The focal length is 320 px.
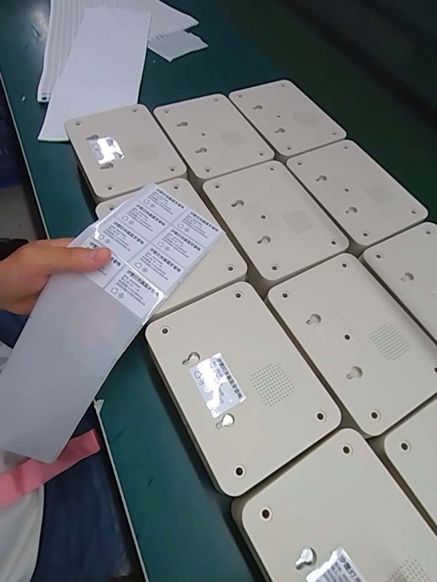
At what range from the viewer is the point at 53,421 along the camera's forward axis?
0.934 feet

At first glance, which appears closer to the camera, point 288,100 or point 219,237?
point 219,237

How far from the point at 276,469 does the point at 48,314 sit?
0.220 meters

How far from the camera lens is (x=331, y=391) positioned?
0.246 m

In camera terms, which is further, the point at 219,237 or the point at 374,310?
the point at 219,237

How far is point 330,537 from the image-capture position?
0.204 metres

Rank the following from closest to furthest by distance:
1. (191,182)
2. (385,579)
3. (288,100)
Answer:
(385,579)
(191,182)
(288,100)

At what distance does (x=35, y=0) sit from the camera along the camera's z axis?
613 mm

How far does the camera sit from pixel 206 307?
0.906 feet

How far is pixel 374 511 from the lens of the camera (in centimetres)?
21.3

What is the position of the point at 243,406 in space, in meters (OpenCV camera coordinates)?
(0.019, 0.086, 0.238)

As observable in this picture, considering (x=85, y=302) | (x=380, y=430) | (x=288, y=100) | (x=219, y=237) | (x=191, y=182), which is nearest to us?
(x=380, y=430)

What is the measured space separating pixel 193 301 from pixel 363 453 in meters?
0.171

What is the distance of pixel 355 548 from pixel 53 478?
339 millimetres

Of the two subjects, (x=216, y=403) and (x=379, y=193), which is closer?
(x=216, y=403)

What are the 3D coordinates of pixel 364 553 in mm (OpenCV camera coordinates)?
(91, 165, 201)

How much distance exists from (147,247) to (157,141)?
158 mm

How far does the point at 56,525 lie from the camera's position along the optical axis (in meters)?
0.369

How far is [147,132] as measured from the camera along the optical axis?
0.377 meters

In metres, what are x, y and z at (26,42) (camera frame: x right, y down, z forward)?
(-0.382, -0.496, 0.638)

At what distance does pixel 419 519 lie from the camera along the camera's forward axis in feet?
0.688

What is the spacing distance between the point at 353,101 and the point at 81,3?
0.576 m

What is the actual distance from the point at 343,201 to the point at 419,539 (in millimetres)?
289
